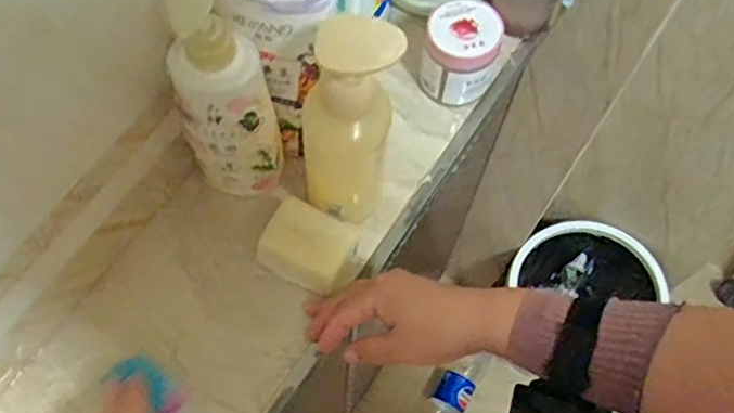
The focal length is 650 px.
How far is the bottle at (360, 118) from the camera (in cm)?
48.3
